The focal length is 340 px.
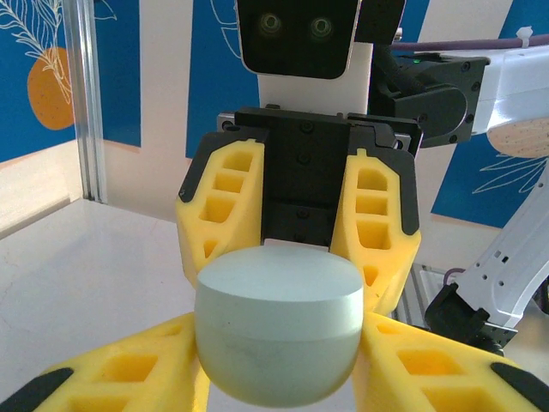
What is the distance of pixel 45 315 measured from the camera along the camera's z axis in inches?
18.47

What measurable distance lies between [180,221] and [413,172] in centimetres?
8.5

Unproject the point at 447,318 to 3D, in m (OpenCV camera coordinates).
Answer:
(0.207, 0.137, 0.403)

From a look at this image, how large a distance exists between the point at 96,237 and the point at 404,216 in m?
0.670

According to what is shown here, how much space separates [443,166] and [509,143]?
0.377 ft

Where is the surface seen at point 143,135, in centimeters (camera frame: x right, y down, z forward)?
(-29.9, -15.7, 76.4)

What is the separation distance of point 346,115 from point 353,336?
0.117 meters

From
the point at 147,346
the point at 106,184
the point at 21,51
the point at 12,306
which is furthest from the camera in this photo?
the point at 106,184

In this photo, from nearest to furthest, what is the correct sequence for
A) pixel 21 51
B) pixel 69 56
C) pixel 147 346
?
pixel 147 346 → pixel 21 51 → pixel 69 56

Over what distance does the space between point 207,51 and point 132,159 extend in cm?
31.2

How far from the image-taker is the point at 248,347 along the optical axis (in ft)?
0.211

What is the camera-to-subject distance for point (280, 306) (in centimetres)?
6.4

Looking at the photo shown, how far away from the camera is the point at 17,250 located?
1.913ft

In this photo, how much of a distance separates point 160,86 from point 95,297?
440mm

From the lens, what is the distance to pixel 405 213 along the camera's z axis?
11.3 cm

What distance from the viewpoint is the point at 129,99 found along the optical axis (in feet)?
2.415

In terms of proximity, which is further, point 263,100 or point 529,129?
point 529,129

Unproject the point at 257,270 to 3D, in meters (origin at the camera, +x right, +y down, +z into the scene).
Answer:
(-0.004, 0.016, 0.080)

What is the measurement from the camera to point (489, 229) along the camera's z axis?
0.679 m

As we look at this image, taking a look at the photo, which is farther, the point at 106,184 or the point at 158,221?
the point at 106,184

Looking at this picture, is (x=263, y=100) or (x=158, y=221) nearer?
(x=263, y=100)

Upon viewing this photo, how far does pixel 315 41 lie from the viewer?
12.2 centimetres

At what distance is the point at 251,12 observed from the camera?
118 millimetres
